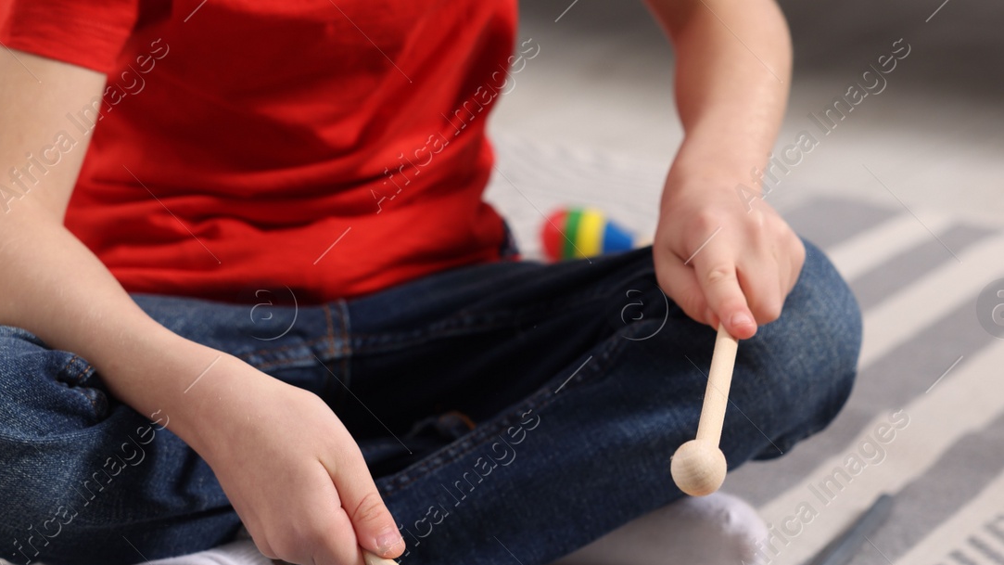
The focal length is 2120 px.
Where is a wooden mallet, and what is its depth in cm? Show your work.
Pixel: (705, 444)
Endpoints: (693, 494), (723, 327)
Size in the image = √((723 - 693)² + (494 - 327)²) = 170 px
Real size ≈ 6.6 cm
Distance from the camera = focal length · real size / size in the image = 2120 · 6.6 / 170 = 82.3 cm
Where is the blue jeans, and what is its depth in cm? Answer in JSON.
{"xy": [414, 393], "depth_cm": 100.5}
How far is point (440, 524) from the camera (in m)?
0.927
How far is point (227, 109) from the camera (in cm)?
96.1
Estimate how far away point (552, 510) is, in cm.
93.6
